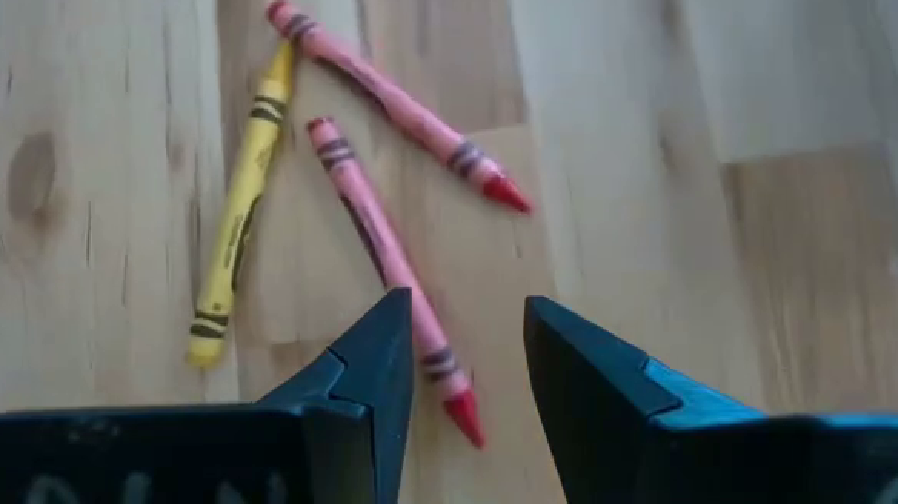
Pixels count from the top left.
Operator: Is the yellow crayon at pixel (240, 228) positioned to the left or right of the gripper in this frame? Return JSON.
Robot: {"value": "left"}
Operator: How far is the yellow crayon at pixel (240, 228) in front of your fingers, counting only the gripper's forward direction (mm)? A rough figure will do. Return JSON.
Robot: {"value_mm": 31}
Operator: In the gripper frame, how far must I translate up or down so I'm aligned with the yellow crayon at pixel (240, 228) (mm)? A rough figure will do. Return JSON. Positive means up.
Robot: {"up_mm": 8}
